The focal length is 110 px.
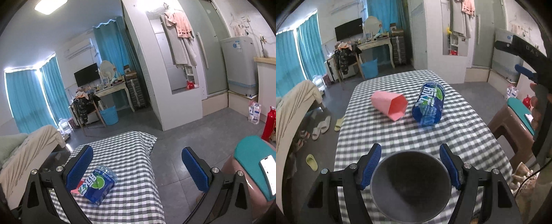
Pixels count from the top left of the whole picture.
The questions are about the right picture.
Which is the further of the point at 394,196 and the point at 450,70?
the point at 450,70

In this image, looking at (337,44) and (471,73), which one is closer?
(471,73)

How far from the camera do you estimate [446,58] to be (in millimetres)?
1143

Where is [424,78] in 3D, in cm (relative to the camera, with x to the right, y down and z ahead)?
(6.4, -17.7, 44.6)

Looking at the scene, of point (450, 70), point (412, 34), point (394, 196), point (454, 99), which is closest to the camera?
point (394, 196)

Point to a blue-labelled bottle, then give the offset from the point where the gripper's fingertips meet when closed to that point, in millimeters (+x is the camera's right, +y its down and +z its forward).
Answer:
[429,103], offset (38, -64, 80)

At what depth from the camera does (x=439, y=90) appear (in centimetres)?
25.1

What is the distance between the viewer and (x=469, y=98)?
1176 mm

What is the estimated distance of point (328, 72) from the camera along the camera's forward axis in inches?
73.32

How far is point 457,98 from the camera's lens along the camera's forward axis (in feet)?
1.053

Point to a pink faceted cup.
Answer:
[390, 105]

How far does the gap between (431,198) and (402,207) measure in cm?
2.8

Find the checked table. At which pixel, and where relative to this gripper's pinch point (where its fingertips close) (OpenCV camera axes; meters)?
(457, 137), offset (0.106, 0.010, 0.088)

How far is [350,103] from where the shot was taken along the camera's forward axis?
0.360 metres

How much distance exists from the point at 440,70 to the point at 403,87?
1080mm

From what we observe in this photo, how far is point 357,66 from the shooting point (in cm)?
213.1

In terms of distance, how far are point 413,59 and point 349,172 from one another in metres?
2.265

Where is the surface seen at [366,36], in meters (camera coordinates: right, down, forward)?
(-1.012, -1.895, 1.784)

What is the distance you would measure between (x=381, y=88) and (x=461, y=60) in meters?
1.305

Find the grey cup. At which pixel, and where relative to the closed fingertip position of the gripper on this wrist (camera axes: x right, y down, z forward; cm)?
(410, 186), offset (0.1, 3.5, -3.9)

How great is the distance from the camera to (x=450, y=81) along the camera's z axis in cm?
140.5
